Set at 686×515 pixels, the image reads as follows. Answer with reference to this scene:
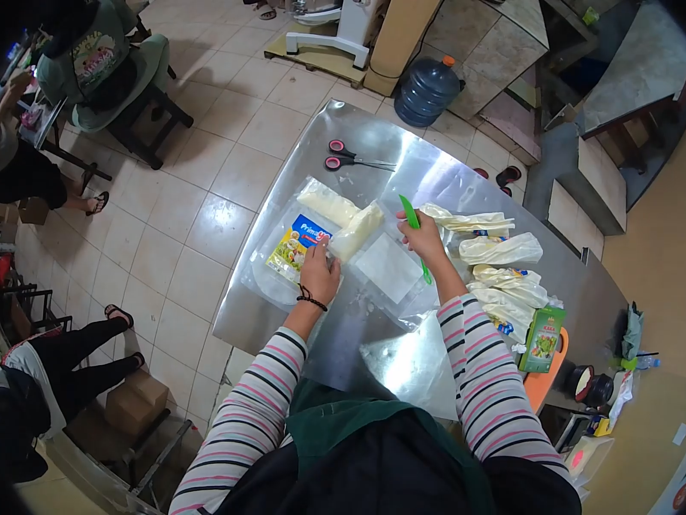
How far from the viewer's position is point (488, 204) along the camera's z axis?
0.561 meters

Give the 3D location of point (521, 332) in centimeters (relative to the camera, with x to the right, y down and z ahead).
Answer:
(46.9, 19.4, 55.8)

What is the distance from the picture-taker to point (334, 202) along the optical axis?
0.508 metres

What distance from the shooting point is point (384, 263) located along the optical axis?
0.530m

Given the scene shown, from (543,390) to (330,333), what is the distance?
2.230ft

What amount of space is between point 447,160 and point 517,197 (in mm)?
1169

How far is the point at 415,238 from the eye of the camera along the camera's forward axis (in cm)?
43.7

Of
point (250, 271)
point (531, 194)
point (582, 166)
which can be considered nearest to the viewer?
point (250, 271)

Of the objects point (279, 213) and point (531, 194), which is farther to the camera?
point (531, 194)

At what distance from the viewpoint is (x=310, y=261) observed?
0.460 meters

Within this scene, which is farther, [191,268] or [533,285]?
[191,268]

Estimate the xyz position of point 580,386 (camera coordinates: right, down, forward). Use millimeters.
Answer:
(822, 437, 543)

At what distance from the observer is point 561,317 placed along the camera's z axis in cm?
53.7

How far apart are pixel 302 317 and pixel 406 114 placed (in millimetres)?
1269

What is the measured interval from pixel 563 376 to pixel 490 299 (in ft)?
1.729

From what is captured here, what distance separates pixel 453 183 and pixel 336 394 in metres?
0.539

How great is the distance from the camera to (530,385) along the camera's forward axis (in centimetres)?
55.5

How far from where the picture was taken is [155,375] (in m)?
1.096

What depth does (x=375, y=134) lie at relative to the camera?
54.2 centimetres

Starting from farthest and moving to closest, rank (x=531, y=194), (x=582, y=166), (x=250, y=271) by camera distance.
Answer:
(x=531, y=194)
(x=582, y=166)
(x=250, y=271)

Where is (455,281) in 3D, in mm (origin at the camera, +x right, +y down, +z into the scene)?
(180, 37, 394)

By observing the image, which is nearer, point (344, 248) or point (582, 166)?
point (344, 248)

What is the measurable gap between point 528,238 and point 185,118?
5.096ft
